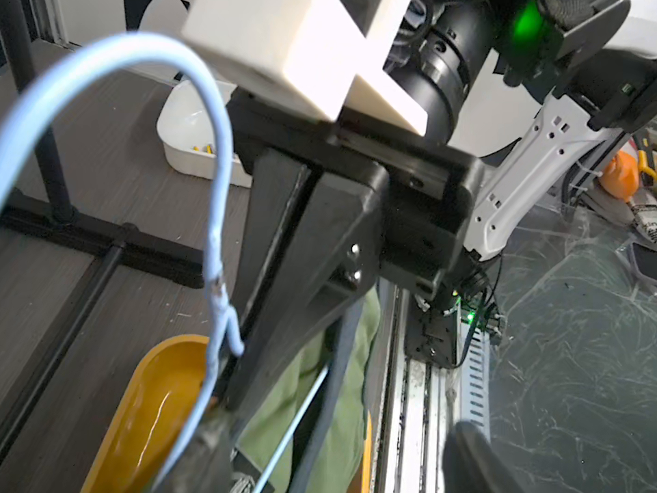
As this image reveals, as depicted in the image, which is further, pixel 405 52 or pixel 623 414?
pixel 623 414

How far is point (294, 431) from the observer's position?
0.824 ft

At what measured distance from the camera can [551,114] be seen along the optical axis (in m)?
0.46

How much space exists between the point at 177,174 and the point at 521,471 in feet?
1.97

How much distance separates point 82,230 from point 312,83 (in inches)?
22.53

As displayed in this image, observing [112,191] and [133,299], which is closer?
[133,299]

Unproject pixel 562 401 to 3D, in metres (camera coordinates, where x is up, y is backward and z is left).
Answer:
(-0.192, -0.646, -0.316)

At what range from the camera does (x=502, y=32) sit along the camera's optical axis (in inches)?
8.79

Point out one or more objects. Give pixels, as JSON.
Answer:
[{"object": "blue hanger", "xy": [116, 43]}]

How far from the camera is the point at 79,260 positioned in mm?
594

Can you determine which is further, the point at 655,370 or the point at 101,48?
the point at 655,370

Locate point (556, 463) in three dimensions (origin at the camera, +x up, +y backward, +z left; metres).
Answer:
(-0.247, -0.599, -0.282)

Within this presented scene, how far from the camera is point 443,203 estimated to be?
0.17m

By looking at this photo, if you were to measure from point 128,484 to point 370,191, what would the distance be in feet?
1.48

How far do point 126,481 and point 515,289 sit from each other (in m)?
0.57

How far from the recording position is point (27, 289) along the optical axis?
1.839 feet

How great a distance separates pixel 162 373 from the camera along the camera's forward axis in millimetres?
515

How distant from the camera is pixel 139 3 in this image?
0.76 metres
